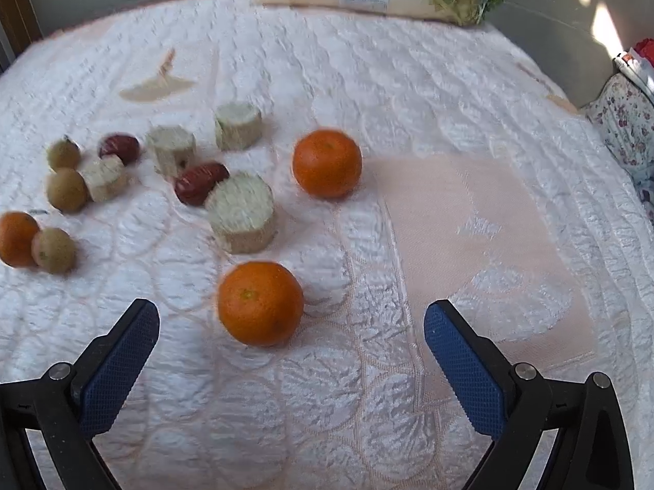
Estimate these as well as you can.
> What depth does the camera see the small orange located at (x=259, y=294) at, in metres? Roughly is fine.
0.10 m
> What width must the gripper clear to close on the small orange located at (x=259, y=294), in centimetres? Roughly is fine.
3 cm
